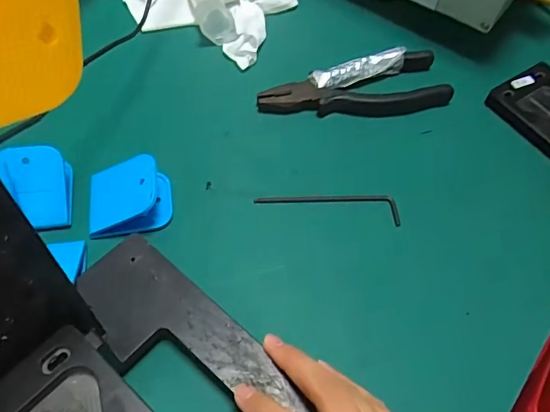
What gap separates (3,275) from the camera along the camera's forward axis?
0.179 meters

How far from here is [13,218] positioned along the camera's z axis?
0.542 feet

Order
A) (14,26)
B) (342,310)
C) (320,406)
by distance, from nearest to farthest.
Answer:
(14,26) → (320,406) → (342,310)

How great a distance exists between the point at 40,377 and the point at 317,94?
0.912 feet

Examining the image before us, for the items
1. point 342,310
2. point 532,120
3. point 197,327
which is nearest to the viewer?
point 197,327

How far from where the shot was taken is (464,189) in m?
0.402

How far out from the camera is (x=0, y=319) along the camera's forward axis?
0.192 m

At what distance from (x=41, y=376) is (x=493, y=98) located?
378mm

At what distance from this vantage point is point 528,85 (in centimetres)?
40.0

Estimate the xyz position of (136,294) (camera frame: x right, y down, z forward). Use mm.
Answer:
(-83, 53, 289)

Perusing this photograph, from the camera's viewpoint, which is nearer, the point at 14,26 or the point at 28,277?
the point at 14,26

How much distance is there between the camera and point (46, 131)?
0.391 metres

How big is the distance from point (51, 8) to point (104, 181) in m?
0.224

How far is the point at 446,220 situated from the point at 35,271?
1.084 feet

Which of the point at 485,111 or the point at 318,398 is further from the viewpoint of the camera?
the point at 485,111

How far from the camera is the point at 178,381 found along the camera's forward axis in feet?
0.922

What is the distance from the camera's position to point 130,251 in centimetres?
30.1

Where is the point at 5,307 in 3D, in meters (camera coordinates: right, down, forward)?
(-0.107, 0.041, 0.191)

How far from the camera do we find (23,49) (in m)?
0.124

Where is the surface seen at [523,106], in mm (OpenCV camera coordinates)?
(202, -81, 394)

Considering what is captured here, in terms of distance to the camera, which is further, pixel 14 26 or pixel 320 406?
pixel 320 406

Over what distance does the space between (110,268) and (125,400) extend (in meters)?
0.106
